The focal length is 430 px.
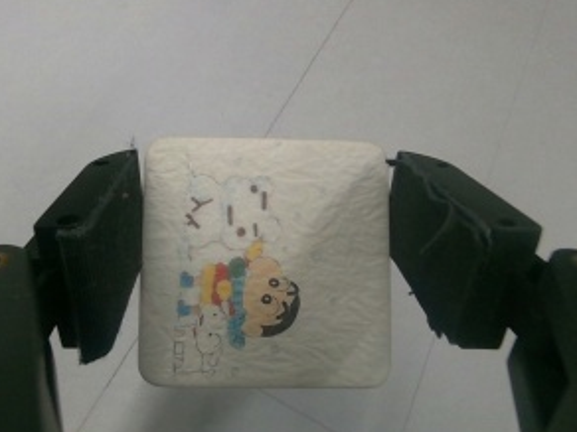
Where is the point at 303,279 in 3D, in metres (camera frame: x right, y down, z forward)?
(0.003, 0.013, 0.091)

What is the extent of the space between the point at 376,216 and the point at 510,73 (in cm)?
16.9

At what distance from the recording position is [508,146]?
0.203 meters

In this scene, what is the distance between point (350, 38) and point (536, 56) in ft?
0.311

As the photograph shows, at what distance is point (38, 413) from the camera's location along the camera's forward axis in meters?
0.043

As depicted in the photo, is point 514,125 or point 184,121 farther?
point 514,125

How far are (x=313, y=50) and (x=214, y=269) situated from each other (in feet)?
0.501

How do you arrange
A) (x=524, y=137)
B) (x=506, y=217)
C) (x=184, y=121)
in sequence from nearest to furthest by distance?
(x=506, y=217) < (x=184, y=121) < (x=524, y=137)

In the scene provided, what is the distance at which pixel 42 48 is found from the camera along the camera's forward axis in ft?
0.603

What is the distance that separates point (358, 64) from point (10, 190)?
0.162 metres

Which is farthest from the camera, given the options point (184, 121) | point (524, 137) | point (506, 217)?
point (524, 137)

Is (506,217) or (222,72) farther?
(222,72)

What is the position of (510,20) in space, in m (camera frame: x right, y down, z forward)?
(0.115, -0.102, 0.240)

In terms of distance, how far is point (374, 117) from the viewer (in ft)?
0.645

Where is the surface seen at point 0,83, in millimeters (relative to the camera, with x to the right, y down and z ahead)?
(-124, -58, 172)

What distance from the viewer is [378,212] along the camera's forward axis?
0.096 meters

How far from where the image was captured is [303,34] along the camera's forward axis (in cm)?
21.1

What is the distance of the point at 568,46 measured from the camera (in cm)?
23.8

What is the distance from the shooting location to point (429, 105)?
0.672 feet

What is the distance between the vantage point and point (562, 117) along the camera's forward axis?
216mm

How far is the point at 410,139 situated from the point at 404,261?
0.370 ft
